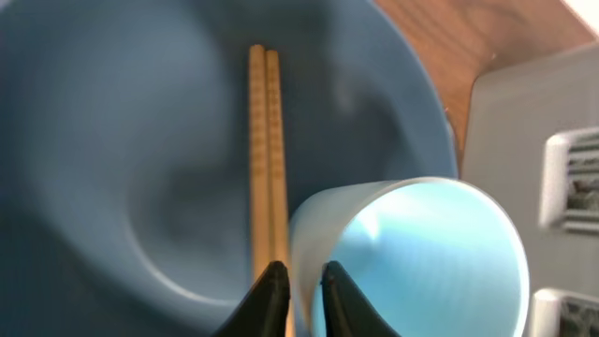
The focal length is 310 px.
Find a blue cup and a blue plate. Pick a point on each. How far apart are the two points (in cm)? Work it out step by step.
Blue cup: at (418, 234), depth: about 14.1 cm
Blue plate: at (124, 79), depth: about 12.7 cm
Offset across the image: about 14.6 cm
Depth offset = 14.1 - 12.7 = 1.4 cm
Distance = sqrt(offset across the image^2 + depth offset^2) = sqrt(14.6^2 + 1.4^2) = 14.7 cm
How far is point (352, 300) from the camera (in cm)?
6.7
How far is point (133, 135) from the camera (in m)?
0.136
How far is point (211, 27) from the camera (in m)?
0.141
